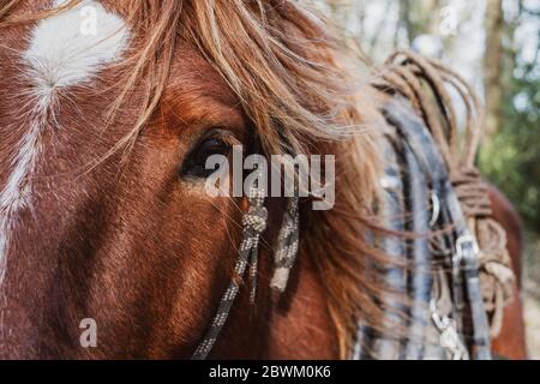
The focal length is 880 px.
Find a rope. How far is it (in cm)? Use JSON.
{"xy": [456, 160], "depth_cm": 145.6}
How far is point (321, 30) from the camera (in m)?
1.208
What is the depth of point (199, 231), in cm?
103.1
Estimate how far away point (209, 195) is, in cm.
103.1
